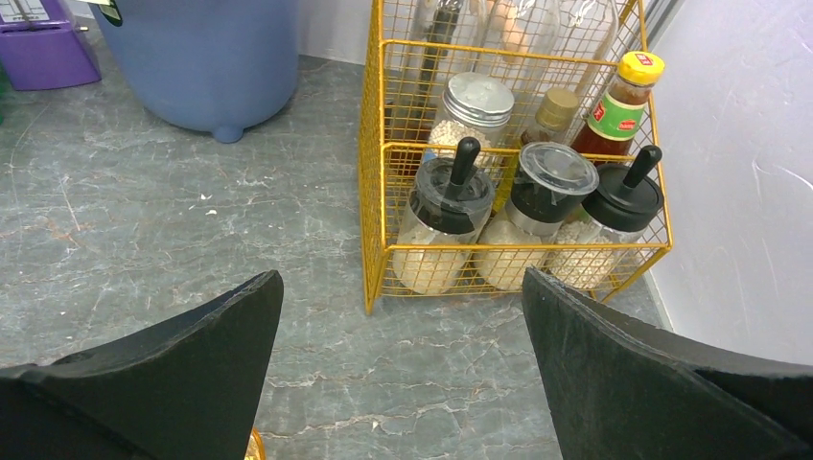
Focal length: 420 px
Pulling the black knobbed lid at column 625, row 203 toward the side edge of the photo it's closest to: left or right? right
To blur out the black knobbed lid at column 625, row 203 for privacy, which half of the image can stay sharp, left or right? left
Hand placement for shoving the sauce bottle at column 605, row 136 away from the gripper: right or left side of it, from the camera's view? left
